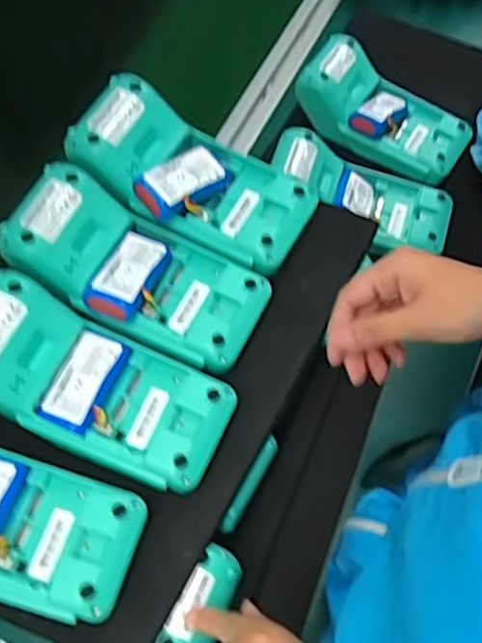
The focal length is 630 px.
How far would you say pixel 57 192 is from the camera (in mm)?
422

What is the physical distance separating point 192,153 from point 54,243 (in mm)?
122

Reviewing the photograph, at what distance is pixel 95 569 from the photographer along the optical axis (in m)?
0.349

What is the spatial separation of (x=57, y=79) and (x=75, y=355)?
105.4cm

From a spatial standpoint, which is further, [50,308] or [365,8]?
[365,8]

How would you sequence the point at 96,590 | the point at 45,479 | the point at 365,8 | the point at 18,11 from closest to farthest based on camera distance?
the point at 96,590, the point at 45,479, the point at 365,8, the point at 18,11

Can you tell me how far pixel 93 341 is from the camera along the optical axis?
41.2 centimetres

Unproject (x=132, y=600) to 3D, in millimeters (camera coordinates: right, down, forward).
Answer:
(-63, 161, 357)

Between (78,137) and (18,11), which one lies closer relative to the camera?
(78,137)

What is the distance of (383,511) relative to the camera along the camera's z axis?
38.8 cm

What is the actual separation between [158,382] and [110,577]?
124 mm

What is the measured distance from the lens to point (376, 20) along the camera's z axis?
787 millimetres

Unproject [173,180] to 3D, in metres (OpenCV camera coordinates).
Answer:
(-0.047, -0.098, 0.446)

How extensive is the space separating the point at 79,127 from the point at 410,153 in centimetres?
33.5

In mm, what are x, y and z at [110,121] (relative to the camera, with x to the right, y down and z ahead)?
(-90, -138, 446)

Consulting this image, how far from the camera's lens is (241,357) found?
0.423 meters

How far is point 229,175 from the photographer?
1.578ft

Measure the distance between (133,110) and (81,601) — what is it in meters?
0.322

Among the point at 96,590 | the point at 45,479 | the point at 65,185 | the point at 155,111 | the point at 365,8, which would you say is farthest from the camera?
the point at 365,8

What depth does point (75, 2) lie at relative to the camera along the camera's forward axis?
3.995 ft

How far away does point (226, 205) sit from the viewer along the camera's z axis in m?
0.471

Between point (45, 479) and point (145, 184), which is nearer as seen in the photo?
point (45, 479)

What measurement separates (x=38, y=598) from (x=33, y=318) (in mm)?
164
